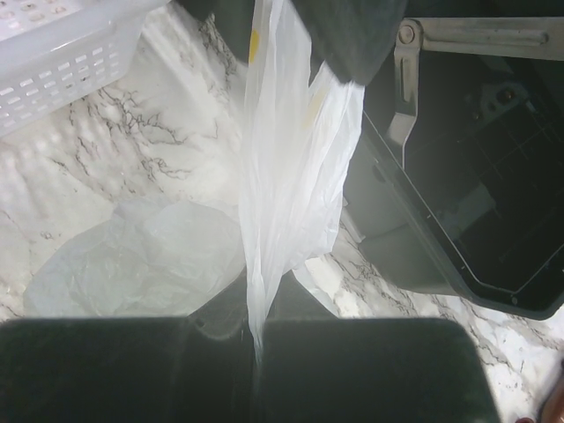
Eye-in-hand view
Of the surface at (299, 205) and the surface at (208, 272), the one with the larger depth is the surface at (208, 272).
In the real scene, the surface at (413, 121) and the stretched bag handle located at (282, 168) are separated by 11cm, point to point.
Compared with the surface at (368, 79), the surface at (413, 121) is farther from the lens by 11cm.
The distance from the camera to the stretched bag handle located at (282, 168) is 10cm.
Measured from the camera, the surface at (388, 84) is 18cm away.
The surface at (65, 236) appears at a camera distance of 23cm.
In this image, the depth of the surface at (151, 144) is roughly 26cm.
